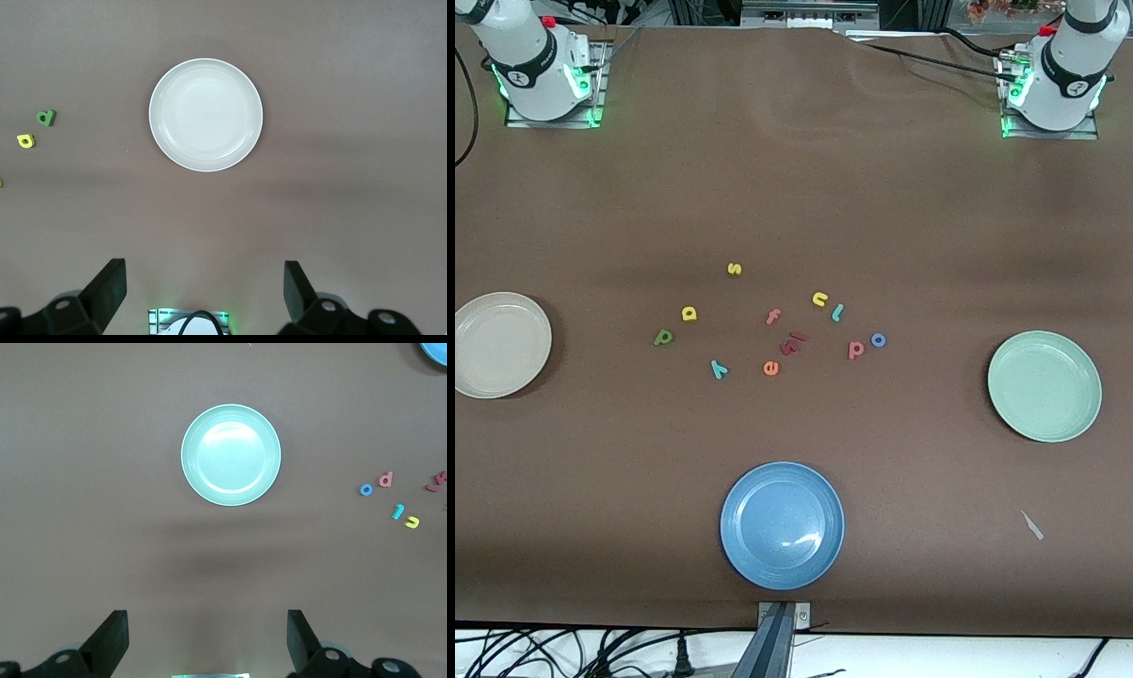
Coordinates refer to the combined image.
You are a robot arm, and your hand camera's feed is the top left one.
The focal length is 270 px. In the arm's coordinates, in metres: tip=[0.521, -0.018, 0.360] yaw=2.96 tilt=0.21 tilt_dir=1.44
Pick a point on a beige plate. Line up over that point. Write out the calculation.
Beige plate: pixel (205, 114)
Going straight down, the gripper lands at: (215, 139)
Gap right in the picture ≈ -0.017 m
Gap up in the picture ≈ 0.046 m
Picture right, in the arm's axes = (cos(yaw), sin(yaw)) = (cos(2.96), sin(2.96)) = (-0.984, 0.181)
Picture up, in the arm's axes = (-sin(yaw), cos(yaw)) = (-0.181, -0.984)
Move = gap right * picture right + gap up * picture up = -0.017 * (-0.984, 0.181) + 0.046 * (-0.181, -0.984) = (0.008, -0.048) m
New position = tip + move = (0.521, -0.018) + (0.008, -0.048) = (0.529, -0.066) m
Length of the move = sqrt(0.008^2 + (-0.048)^2) = 0.049 m
Lined up to begin with (within 0.02 m)? 0.049 >= 0.02, so no
